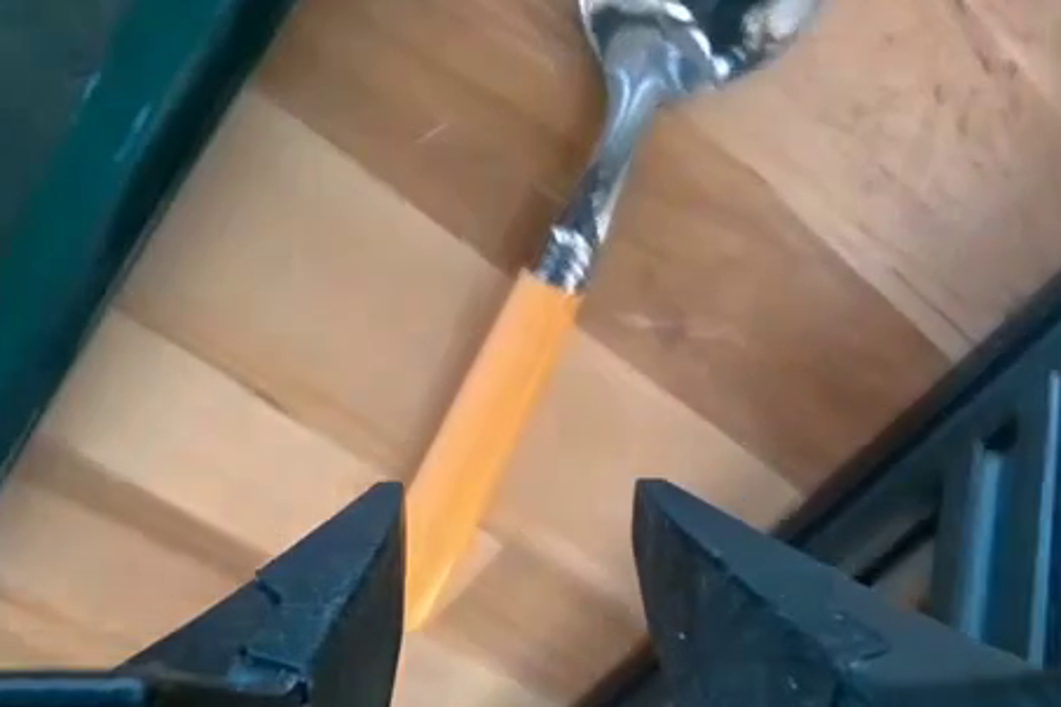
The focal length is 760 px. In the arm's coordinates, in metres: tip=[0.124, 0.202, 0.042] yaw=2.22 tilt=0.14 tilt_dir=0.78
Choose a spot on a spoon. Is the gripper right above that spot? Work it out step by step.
Spoon: at (689, 17)
Where the gripper would land: (500, 342)
Offset right in the picture ≈ 0.030 m
Offset up in the picture ≈ 0.063 m
Picture right, in the arm's axes = (cos(yaw), sin(yaw)) = (cos(2.22), sin(2.22)) = (-0.605, 0.797)
Picture up, in the arm's axes = (-sin(yaw), cos(yaw)) = (-0.797, -0.605)
Move = offset right * picture right + offset up * picture up = 0.030 * (-0.605, 0.797) + 0.063 * (-0.797, -0.605) = (-0.068, -0.014) m
New position = tip + move = (0.124, 0.202) + (-0.068, -0.014) = (0.056, 0.188) m
Length of the move = sqrt((-0.068)^2 + (-0.014)^2) = 0.069 m
Lined up (within 0.02 m)? 0.069 >= 0.02, so no
